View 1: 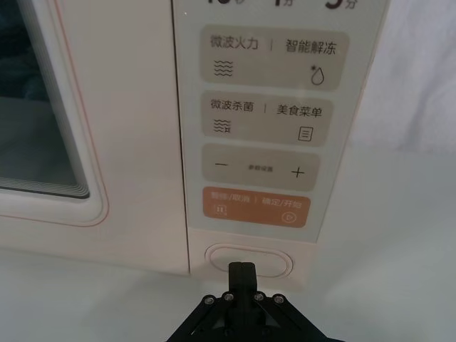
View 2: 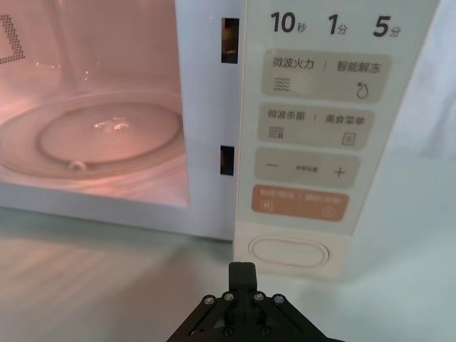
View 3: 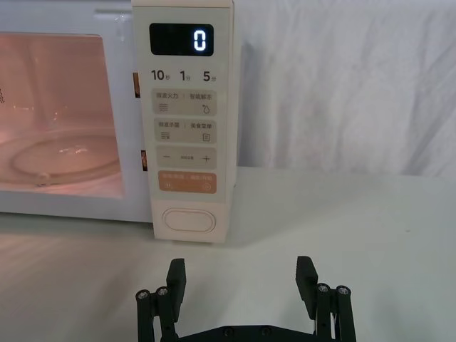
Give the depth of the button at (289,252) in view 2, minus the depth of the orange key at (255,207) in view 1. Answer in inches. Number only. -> 1.9
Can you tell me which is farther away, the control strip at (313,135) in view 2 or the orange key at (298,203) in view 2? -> orange key
